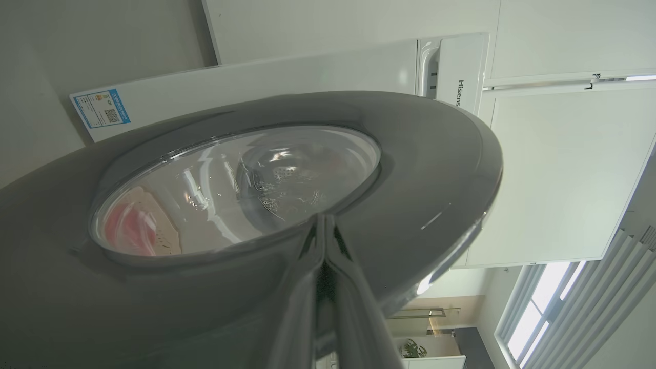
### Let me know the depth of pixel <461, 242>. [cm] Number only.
9.4

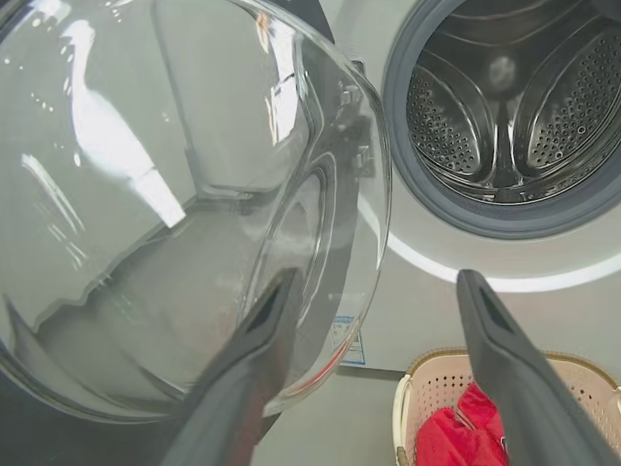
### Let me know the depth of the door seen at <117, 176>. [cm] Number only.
19.1

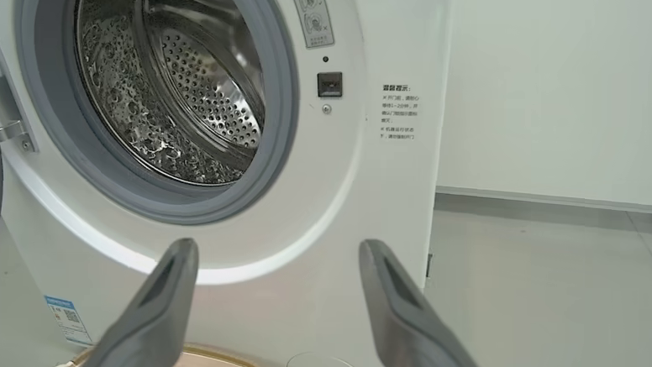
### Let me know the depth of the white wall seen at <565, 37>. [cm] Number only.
81.3

